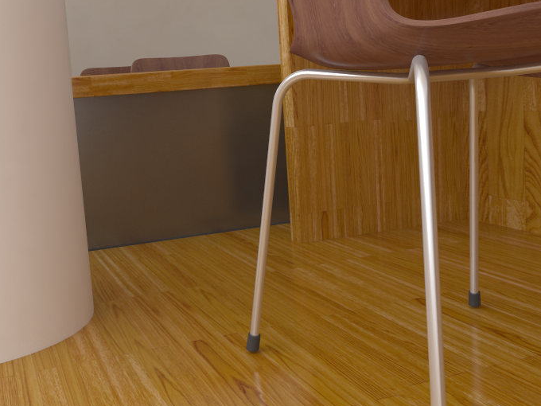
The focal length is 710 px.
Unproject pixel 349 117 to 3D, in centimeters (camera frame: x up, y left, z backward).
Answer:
(19, -18, -161)

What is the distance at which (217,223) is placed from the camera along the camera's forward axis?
5.84 ft

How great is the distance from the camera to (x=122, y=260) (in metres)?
1.53

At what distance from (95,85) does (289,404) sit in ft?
3.42

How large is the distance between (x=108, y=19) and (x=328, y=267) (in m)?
11.6

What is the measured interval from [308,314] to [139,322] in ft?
0.87

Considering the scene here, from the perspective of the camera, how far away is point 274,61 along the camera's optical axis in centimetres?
1347

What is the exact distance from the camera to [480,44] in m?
0.62

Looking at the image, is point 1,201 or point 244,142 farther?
point 244,142

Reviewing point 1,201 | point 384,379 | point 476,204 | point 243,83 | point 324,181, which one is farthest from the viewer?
point 243,83

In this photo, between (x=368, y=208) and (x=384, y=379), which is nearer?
(x=384, y=379)

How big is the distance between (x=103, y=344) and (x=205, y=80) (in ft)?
2.83

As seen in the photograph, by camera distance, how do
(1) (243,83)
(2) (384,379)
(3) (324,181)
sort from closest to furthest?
(2) (384,379) < (3) (324,181) < (1) (243,83)

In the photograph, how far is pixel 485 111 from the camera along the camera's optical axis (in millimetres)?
1656

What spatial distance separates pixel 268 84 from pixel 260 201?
0.30m

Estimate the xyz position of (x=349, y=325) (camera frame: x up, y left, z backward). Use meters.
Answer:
(-0.18, -0.11, -1.04)

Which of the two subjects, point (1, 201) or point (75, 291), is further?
point (75, 291)

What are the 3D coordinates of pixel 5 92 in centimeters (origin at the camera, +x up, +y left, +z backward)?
(15, 36, -94)

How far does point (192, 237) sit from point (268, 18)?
12.1 m

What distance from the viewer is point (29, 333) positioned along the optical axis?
3.25 feet

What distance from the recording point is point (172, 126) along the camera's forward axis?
1.70 metres

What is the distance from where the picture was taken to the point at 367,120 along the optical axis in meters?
1.63

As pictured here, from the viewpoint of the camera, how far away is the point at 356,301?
3.80 feet
